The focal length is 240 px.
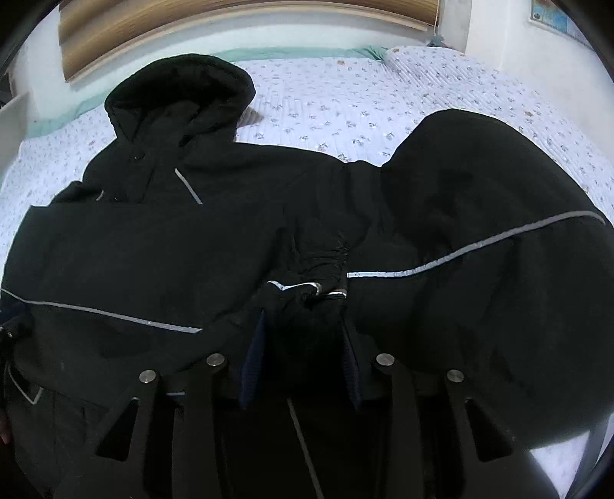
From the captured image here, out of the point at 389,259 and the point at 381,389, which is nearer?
the point at 381,389

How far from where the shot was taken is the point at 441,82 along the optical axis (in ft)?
1.225

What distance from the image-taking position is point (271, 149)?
0.728ft

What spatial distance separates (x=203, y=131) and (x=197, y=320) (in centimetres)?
24.5

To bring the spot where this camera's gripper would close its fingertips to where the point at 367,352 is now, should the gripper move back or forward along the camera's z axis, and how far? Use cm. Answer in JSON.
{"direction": "back", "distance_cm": 4.3}

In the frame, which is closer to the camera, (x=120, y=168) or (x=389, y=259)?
(x=389, y=259)

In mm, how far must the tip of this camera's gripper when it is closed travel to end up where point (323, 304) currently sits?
22

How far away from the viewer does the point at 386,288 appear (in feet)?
0.511

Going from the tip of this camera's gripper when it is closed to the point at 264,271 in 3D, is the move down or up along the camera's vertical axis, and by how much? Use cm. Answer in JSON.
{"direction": "up", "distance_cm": 3.4}

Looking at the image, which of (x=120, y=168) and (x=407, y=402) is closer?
(x=407, y=402)

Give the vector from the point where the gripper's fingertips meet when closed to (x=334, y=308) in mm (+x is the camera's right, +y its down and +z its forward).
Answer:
(16, -13, 11)

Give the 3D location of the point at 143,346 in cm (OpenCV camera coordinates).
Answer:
(-11.7, 5.7, 13.9)

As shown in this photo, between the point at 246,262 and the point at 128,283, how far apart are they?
107 mm

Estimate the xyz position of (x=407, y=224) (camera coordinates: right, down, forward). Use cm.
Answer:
(7.7, -3.3, 17.0)

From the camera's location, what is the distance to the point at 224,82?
287 mm

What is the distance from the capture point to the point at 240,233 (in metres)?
0.183

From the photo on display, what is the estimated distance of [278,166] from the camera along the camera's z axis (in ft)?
0.719

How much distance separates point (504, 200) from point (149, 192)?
1.026ft

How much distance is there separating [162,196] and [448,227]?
0.255m

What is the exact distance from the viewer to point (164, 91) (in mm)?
284

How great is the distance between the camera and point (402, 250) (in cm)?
16.6

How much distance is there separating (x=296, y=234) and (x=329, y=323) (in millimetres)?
80

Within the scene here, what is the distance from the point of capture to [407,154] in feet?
0.577

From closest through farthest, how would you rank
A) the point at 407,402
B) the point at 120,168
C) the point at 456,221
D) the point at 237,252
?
the point at 407,402, the point at 456,221, the point at 237,252, the point at 120,168

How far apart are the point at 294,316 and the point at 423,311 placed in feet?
0.272

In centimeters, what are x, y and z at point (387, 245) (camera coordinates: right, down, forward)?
(6.0, -1.7, 17.2)

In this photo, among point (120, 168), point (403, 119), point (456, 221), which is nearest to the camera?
point (456, 221)
